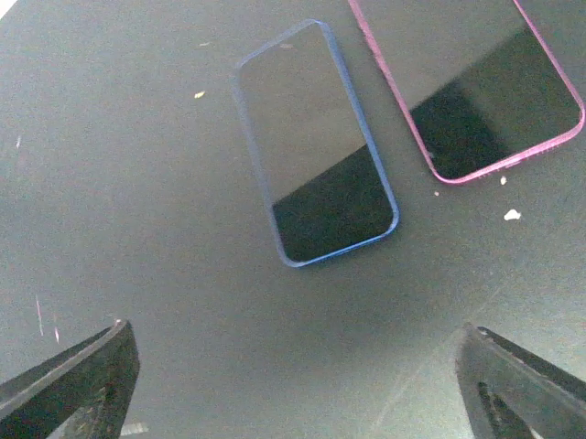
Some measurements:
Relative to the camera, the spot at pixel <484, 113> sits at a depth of 17.9 cm.
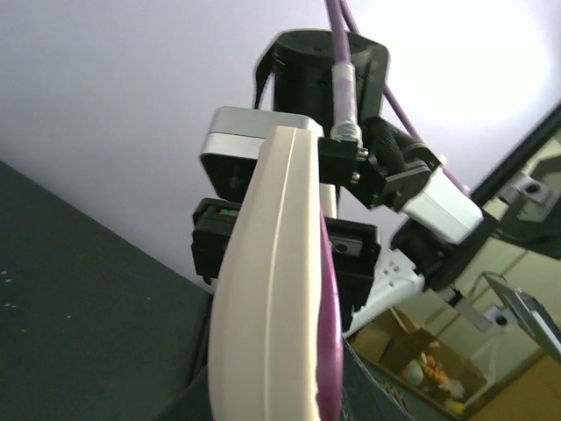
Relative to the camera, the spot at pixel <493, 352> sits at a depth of 309.7 cm.
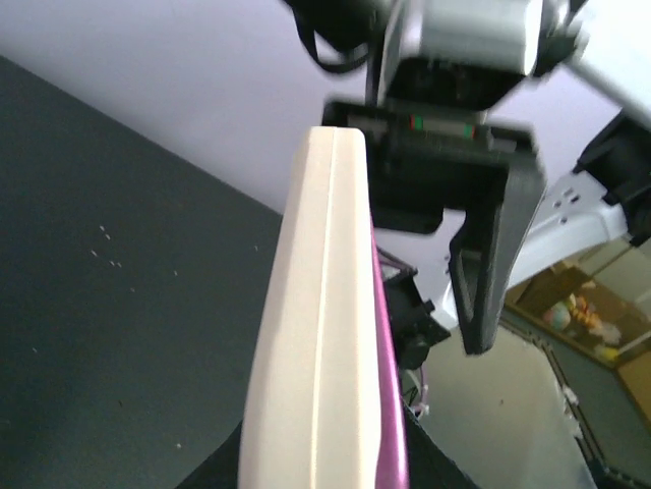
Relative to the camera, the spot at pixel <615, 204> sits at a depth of 34.6 cm.
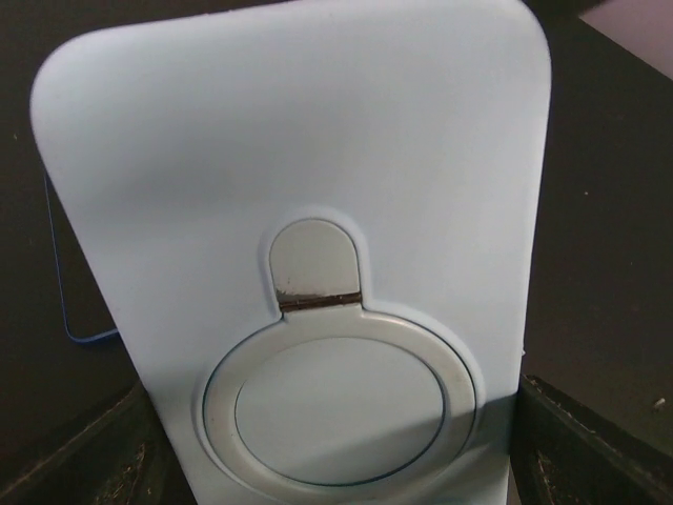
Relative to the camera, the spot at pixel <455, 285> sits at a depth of 7.0 cm.
